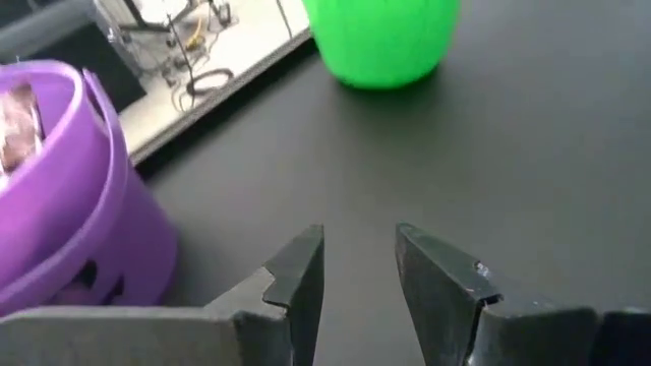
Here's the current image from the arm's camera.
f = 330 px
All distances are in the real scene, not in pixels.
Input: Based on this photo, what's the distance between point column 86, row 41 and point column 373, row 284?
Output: 237.1 cm
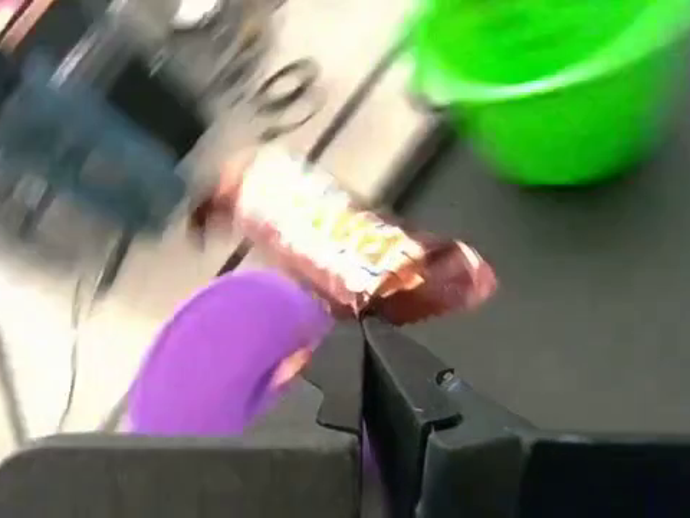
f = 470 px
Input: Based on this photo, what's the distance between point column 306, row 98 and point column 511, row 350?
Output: 195.5 cm
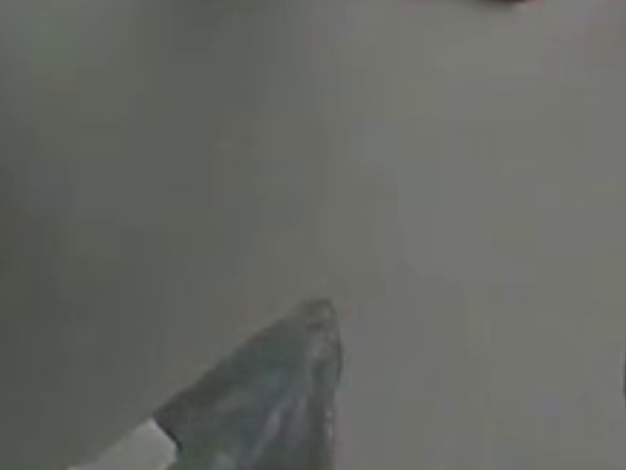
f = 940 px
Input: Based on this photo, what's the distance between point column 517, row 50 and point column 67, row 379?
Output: 20.6 cm
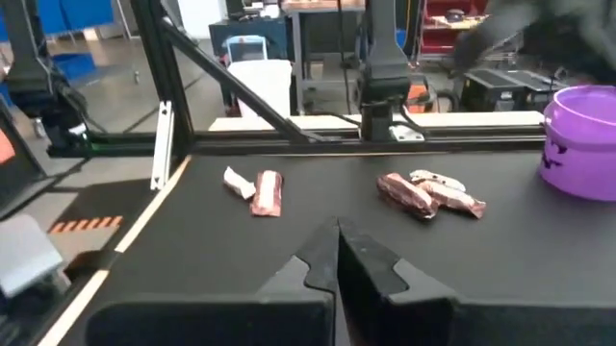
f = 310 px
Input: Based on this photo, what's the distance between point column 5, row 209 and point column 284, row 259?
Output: 243.2 cm
